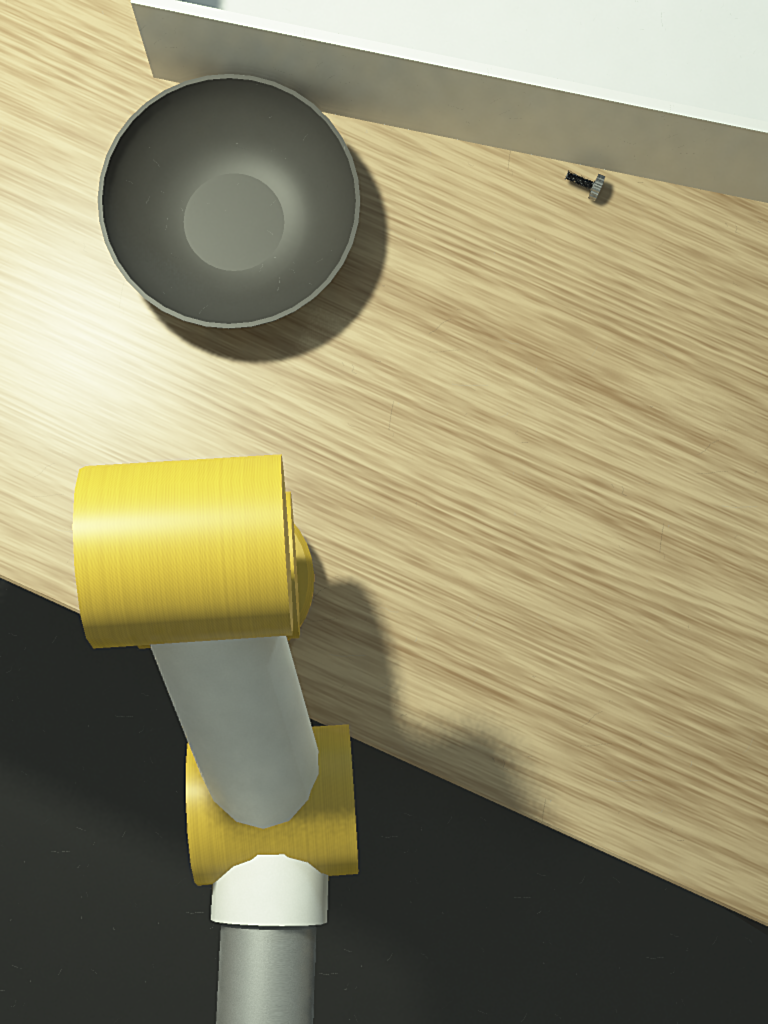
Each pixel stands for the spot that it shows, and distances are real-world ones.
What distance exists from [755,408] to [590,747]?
10.76 inches

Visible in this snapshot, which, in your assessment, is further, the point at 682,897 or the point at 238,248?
the point at 682,897

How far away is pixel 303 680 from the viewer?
100.5 cm

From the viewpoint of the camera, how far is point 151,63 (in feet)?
3.35

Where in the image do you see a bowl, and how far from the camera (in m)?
(228,201), 1.035 m

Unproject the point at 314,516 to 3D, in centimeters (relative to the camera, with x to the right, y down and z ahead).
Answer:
(-5.0, 0.3, 101.7)

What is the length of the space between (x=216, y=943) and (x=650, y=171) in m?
1.09

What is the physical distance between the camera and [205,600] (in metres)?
0.68

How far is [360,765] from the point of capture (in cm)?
174.3

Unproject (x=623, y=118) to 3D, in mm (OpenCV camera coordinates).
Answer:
(161, -264, 957)

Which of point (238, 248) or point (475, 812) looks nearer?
point (238, 248)

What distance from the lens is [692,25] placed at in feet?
3.49

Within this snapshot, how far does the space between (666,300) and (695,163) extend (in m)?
0.10

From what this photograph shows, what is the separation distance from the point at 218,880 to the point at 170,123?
0.52 metres

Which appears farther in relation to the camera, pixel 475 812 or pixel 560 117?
pixel 475 812

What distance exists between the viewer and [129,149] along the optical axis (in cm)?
100.3

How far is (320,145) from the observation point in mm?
1015

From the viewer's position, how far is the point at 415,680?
1007 mm
